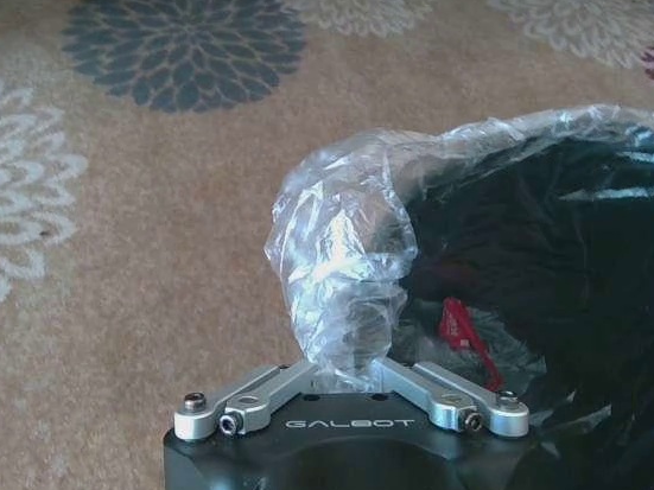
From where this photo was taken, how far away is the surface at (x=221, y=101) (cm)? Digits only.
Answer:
66.6
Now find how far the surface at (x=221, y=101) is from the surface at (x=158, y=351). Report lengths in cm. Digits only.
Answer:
37.1
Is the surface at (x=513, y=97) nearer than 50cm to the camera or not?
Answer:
no
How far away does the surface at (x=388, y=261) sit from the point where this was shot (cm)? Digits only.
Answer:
16.2
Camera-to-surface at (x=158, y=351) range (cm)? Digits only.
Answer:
47.2
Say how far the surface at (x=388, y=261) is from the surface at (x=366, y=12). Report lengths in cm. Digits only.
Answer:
79.3
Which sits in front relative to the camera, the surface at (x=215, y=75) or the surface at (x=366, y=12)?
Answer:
surface at (x=215, y=75)
